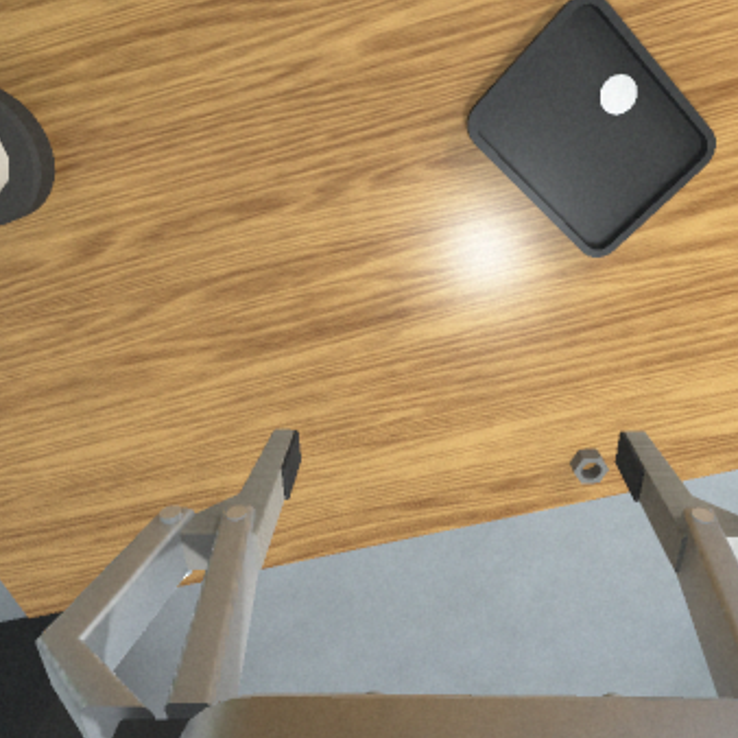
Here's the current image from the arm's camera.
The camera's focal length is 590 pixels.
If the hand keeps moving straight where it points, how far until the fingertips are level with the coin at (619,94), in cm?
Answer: 26.8
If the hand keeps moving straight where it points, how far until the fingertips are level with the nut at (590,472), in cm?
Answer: 26.9
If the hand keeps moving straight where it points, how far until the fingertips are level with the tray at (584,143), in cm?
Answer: 26.9
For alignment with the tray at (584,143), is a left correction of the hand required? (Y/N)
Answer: N
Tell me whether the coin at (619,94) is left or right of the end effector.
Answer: right
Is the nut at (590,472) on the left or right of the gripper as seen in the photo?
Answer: right
